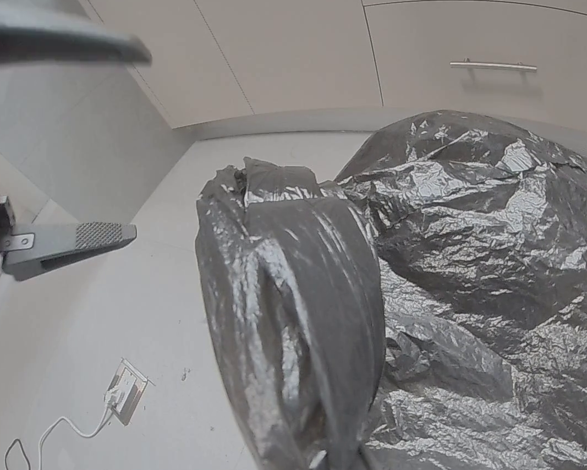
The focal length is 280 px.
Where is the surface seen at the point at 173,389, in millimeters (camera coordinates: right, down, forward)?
(-250, 299, 498)

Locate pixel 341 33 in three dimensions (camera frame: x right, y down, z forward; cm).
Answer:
(8.5, -40.6, 51.7)

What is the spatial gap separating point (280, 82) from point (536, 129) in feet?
1.95

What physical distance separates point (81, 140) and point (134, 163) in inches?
8.00

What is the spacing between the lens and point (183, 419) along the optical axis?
1.482 feet

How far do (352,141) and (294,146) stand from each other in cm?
17.7

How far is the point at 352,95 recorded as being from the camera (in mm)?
626

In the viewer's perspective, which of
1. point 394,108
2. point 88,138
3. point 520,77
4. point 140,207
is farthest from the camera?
point 140,207

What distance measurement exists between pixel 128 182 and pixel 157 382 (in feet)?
2.30

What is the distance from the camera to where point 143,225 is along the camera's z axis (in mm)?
909

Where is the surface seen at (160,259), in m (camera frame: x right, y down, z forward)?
(-0.366, 0.058, 0.756)

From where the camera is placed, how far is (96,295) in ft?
2.57

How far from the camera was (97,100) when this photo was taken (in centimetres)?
79.0

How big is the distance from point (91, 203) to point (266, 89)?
2.105 feet

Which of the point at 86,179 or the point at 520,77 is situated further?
the point at 86,179

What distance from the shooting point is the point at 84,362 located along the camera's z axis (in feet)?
2.09

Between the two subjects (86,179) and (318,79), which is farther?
(86,179)

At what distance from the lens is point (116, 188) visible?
899 mm

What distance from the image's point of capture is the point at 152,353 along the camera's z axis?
0.57 metres

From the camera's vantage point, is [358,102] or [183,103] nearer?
[358,102]

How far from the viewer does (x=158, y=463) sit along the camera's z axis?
0.41m

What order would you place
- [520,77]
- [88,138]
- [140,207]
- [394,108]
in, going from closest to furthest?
1. [520,77]
2. [394,108]
3. [88,138]
4. [140,207]

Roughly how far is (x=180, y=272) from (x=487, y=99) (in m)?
0.78
